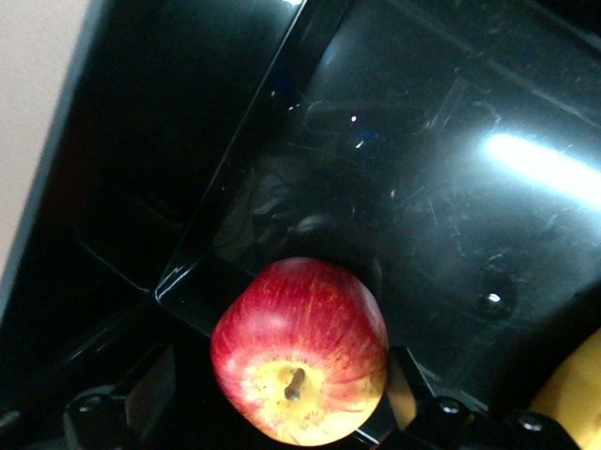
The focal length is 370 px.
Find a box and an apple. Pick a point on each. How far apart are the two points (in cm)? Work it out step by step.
Box: pixel (441, 197), depth ≈ 16.9 cm
Apple: pixel (300, 350), depth ≈ 12.8 cm
Gap in the image plane ≈ 8.7 cm
Depth gap = 16.9 − 12.8 = 4.1 cm
Straight-line distance = √(gap in the image plane² + depth gap²) = √(8.7² + 4.1²) = 9.6 cm
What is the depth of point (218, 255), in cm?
19.8
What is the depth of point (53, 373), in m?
0.15
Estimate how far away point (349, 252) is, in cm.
18.5
